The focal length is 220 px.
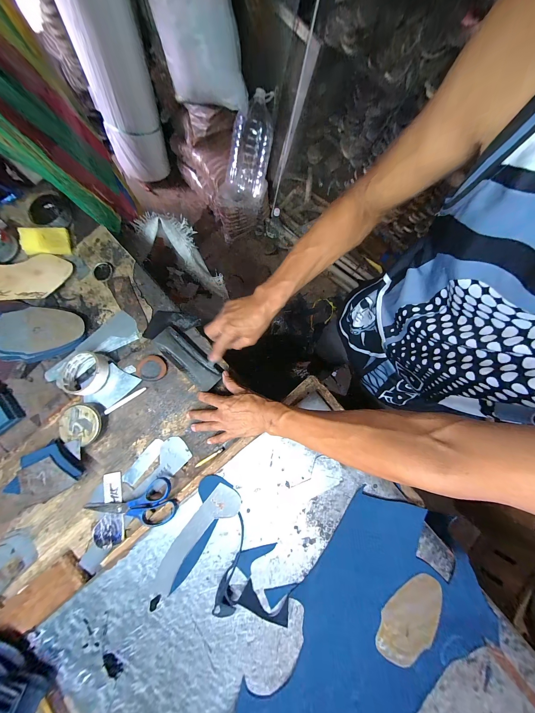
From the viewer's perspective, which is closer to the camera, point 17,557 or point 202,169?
point 17,557

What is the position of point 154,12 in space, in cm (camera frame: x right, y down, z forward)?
(-42.8, -130.7, 85.3)

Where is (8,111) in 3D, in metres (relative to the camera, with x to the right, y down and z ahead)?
(-0.424, -0.401, 0.368)

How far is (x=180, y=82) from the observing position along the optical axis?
101.9cm

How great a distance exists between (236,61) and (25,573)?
6.252 ft

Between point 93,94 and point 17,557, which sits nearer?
point 17,557

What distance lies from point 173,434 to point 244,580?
283mm

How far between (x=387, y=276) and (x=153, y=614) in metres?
0.722

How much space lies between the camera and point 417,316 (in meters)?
0.313

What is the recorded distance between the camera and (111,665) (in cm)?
37.0

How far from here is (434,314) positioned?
301 mm

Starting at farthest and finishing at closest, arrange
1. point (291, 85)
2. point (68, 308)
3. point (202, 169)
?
point (202, 169) > point (291, 85) > point (68, 308)

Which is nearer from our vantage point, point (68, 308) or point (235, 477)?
point (235, 477)

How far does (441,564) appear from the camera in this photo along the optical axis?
1.307ft

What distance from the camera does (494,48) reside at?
0.487 feet

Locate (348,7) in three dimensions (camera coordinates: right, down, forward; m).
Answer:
(0.280, -1.199, 0.772)

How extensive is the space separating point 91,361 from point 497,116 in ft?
2.107

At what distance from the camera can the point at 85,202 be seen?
471 mm

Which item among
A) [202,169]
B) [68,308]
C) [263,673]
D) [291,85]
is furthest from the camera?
[202,169]

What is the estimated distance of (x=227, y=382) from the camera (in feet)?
1.420

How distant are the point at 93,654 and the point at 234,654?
0.230 metres

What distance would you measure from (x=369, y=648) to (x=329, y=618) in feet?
0.279

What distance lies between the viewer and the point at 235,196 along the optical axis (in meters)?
1.222
